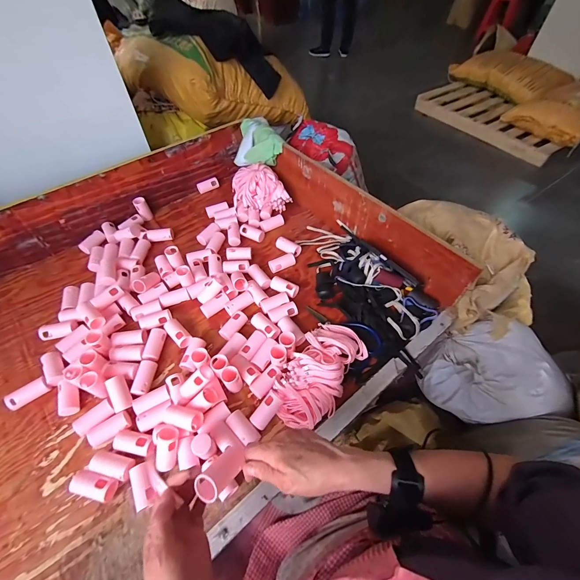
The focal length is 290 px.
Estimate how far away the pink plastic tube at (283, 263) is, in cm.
72.4
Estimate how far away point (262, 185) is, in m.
0.794
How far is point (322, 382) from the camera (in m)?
0.523
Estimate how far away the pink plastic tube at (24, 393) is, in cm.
54.7
